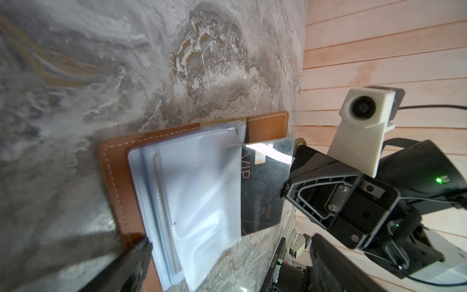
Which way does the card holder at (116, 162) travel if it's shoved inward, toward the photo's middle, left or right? right
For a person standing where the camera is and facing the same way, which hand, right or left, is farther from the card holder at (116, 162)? right
